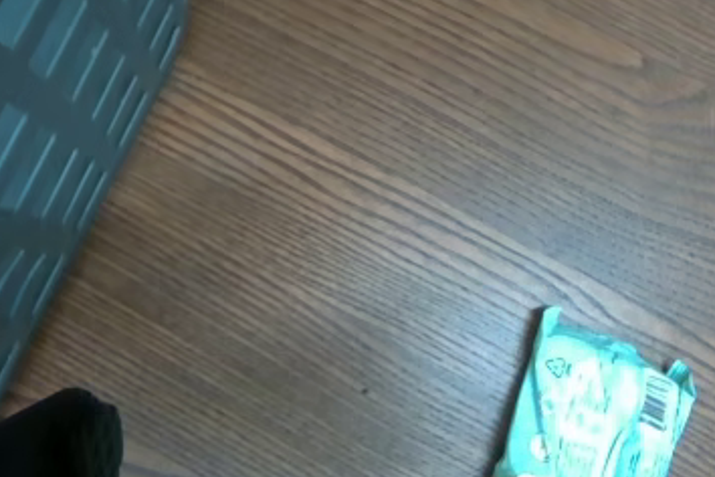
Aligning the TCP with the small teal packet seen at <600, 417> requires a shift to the right.
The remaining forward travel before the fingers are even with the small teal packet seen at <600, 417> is 149 mm.
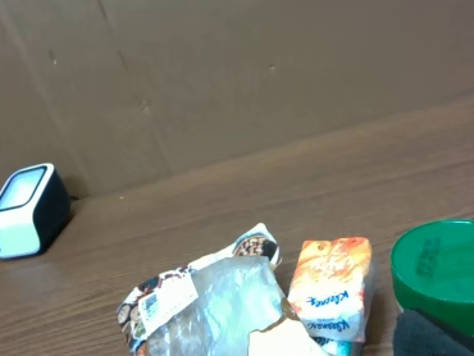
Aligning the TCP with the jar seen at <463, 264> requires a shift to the right.
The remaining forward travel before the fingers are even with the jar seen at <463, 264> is 98 mm.
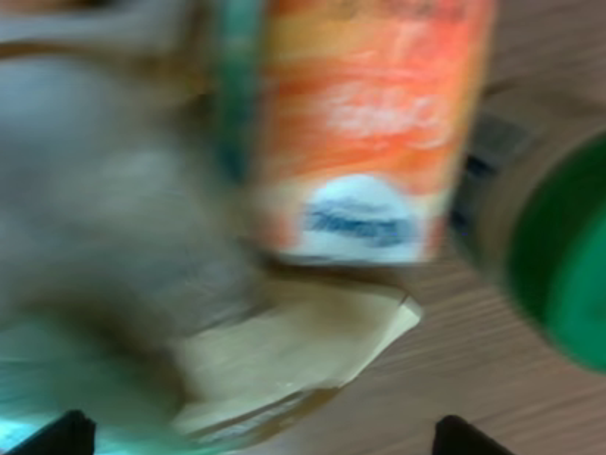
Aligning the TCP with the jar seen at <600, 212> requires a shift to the right.
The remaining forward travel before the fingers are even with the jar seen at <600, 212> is 34 mm.
